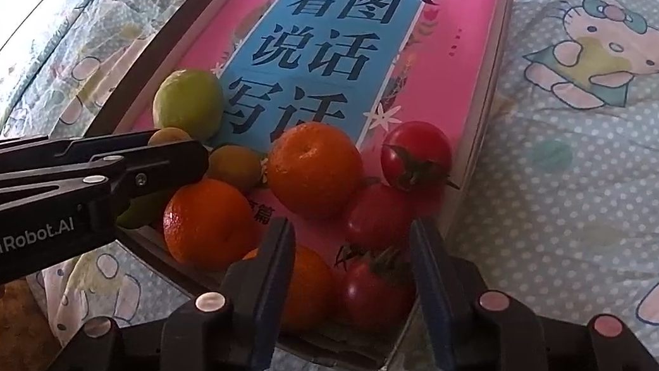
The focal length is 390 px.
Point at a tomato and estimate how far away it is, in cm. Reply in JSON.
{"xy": [417, 149], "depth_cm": 15.2}
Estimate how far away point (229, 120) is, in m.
0.222
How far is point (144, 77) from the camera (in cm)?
24.5
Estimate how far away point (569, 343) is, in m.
0.065
